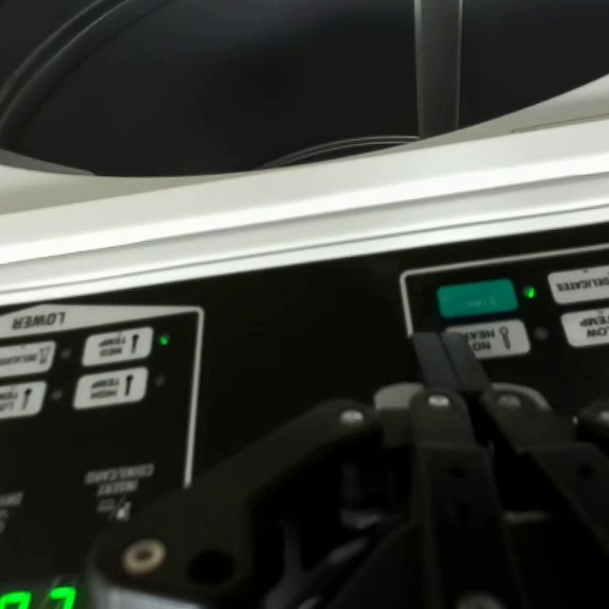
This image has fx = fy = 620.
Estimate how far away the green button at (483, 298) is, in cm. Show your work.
Physical span ≈ 2.4 cm
Edges: (438, 304), (516, 294)
Span in pixels = √((516 - 438)² + (304 - 294)²) = 79 px
Depth = focal length × physical span / span in pixels = 620 × 2.4 / 79 = 18.8 cm
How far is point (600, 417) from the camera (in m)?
0.12
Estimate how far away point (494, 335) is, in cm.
19.1
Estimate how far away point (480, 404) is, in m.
0.13
